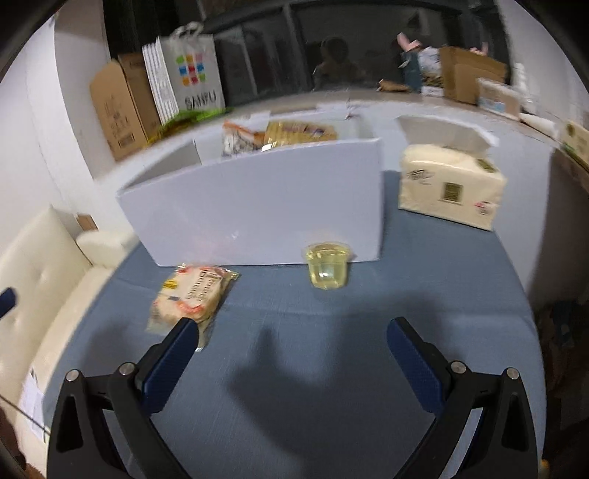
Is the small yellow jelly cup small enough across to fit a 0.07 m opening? yes
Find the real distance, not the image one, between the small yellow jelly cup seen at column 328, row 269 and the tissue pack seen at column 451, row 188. about 0.176 m
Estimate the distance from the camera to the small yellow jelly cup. about 0.195 m
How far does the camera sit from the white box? about 0.188 m
